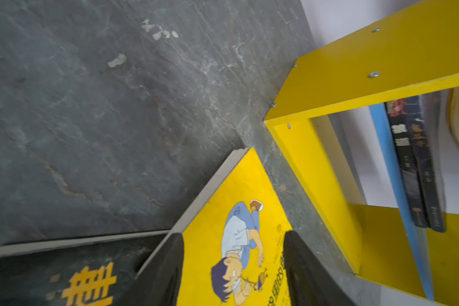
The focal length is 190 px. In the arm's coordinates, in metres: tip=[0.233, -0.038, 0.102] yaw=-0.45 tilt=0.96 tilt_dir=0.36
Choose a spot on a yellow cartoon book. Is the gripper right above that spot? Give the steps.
Yellow cartoon book: pixel (225, 238)
Where the gripper would land: (148, 214)
Gap right in the image ≈ 0.062 m
Gap up in the image ≈ -0.025 m
Image right, in the arm's axes = (cos(yaw), sin(yaw)) = (cos(-0.45), sin(-0.45)) = (0.900, -0.435)
Image up, in the arm's axes = (-sin(yaw), cos(yaw)) = (0.435, 0.900)
Move = gap right × image right + gap up × image up = 0.062 × (0.900, -0.435) + (-0.025) × (0.435, 0.900) = (0.045, -0.049) m
New position = tip + move = (0.233, -0.038) + (0.045, -0.049) = (0.278, -0.087) m
Distance to move = √(0.045² + (-0.049)²) = 0.067 m
Lined up (within 0.02 m)? 0.067 ≥ 0.02, so no
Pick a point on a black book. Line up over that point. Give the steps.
Black book: pixel (422, 106)
Where the gripper would land: (148, 214)
Gap right in the image ≈ 0.181 m
Gap up in the image ≈ 0.091 m
Image right, in the arm's axes = (cos(yaw), sin(yaw)) = (cos(-0.45), sin(-0.45)) = (0.900, -0.435)
Image up, in the arm's axes = (-sin(yaw), cos(yaw)) = (0.435, 0.900)
Move = gap right × image right + gap up × image up = 0.181 × (0.900, -0.435) + 0.091 × (0.435, 0.900) = (0.202, 0.003) m
New position = tip + move = (0.233, -0.038) + (0.202, 0.003) = (0.435, -0.035) m
Distance to move = √(0.202² + 0.003²) = 0.202 m
Lined up before moving (within 0.02 m)? 0.202 ≥ 0.02, so no
